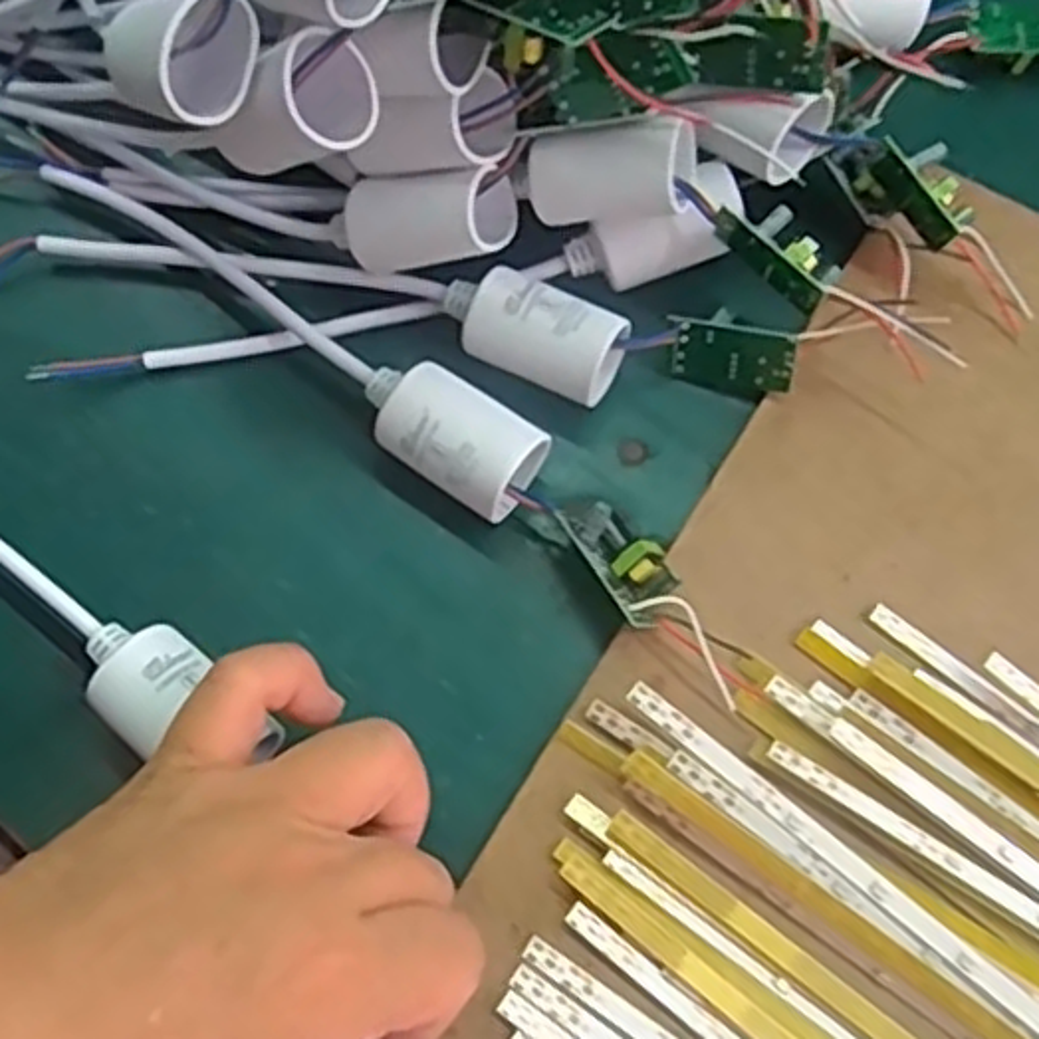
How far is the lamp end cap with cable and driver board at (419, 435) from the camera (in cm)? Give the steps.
Opposite edges: (39, 164), (725, 684)
Real size ≈ 24.8 cm
Apparent size = √((725 - 39)² + (684 - 164)²) = 861 px
Focal length ≈ 1110 px
Distance = focal length × real size / apparent size = 1110 × 24.8 / 861 = 32.0 cm
